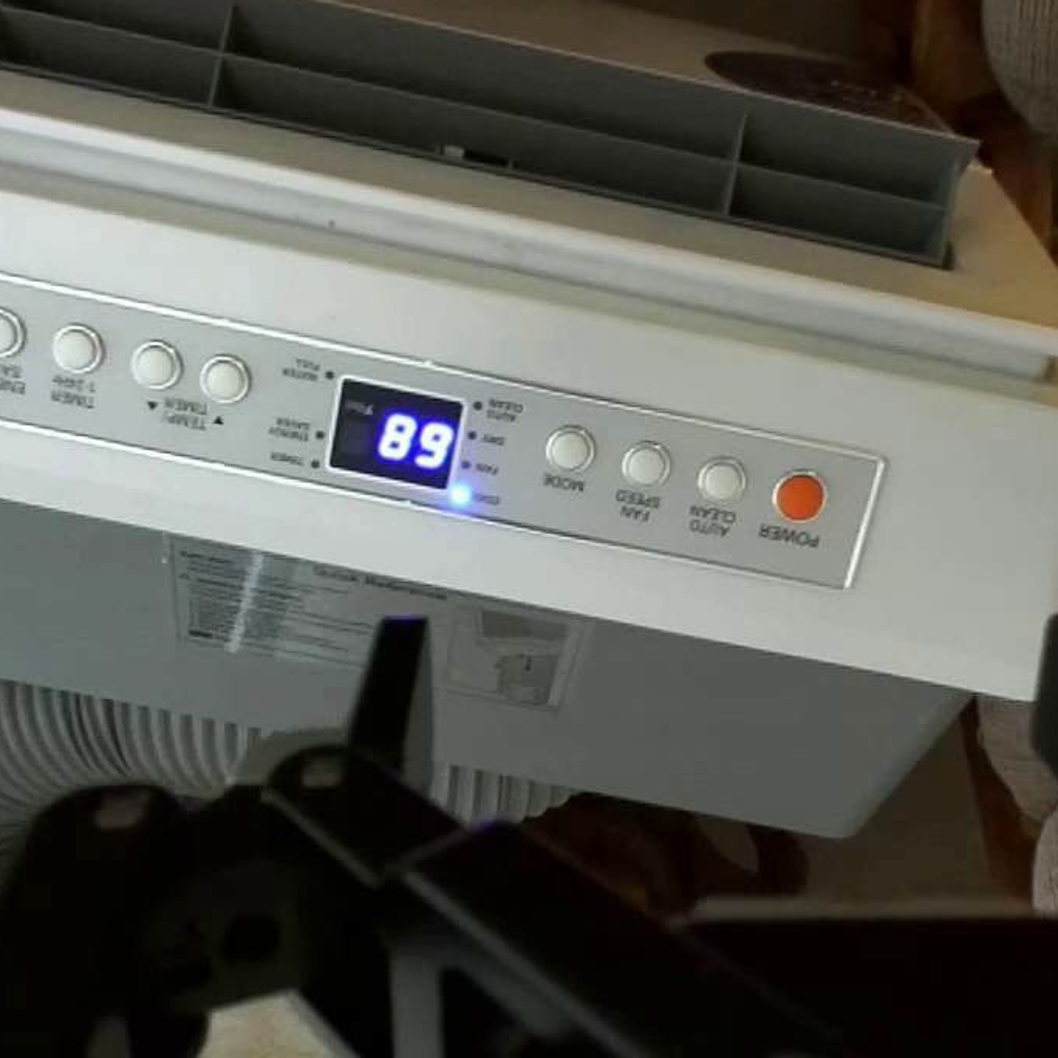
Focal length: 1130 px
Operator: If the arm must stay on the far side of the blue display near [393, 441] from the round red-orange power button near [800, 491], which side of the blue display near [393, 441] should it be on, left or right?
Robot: left
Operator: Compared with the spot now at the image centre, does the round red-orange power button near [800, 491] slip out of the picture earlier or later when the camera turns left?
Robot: earlier
